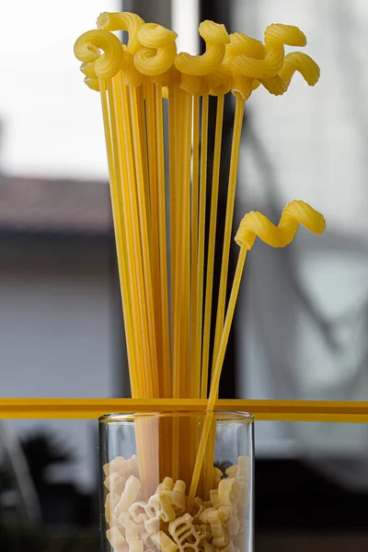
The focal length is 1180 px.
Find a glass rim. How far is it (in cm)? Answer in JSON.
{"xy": [179, 414], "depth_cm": 57.9}
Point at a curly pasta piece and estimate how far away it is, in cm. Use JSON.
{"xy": [281, 230], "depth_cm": 58.5}
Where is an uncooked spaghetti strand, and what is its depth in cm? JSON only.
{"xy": [137, 239], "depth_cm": 63.5}
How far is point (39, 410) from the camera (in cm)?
62.4
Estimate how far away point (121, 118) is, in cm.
63.9
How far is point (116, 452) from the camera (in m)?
0.584
